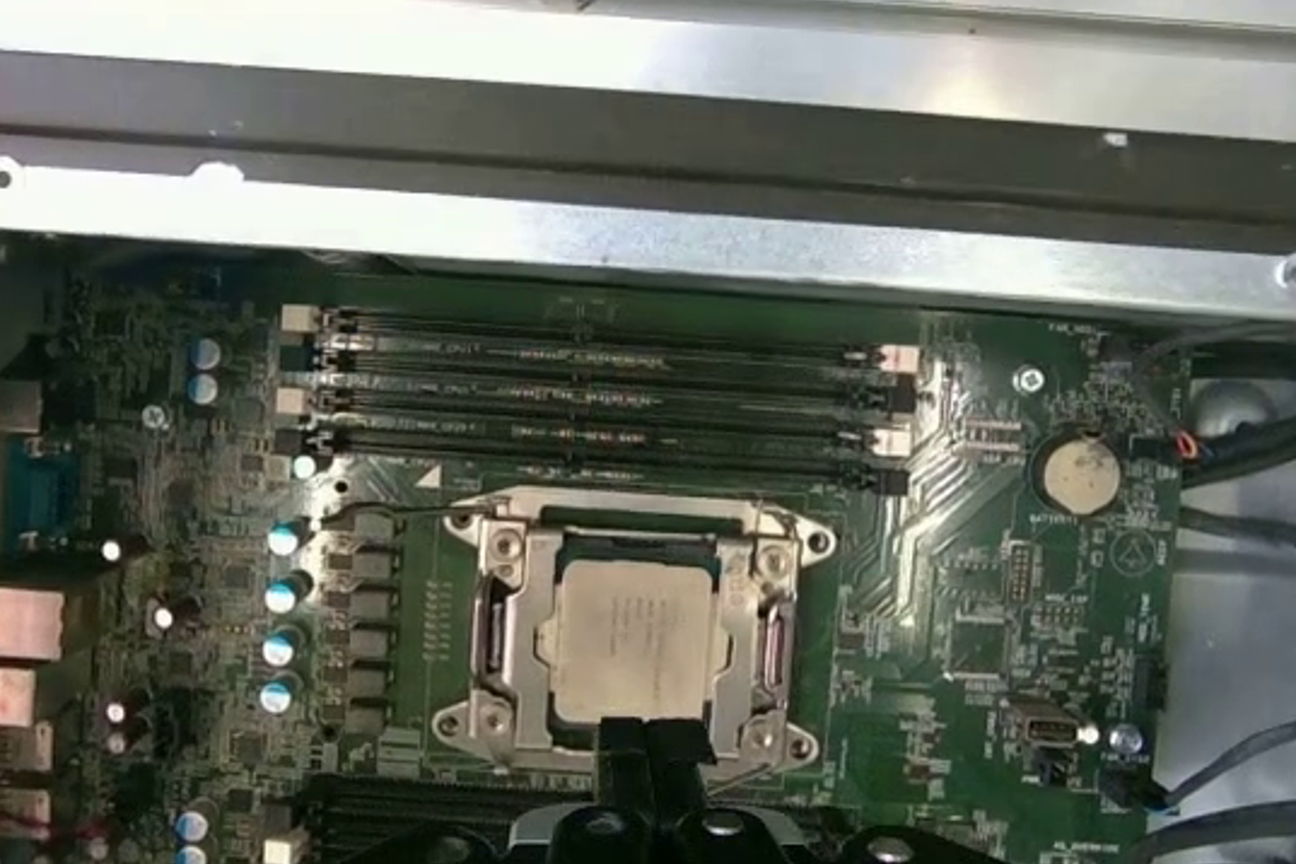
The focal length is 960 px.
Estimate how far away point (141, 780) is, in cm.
25.7
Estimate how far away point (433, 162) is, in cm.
10.2
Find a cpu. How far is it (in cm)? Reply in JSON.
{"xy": [635, 638], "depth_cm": 24.9}
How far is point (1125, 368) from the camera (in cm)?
25.5
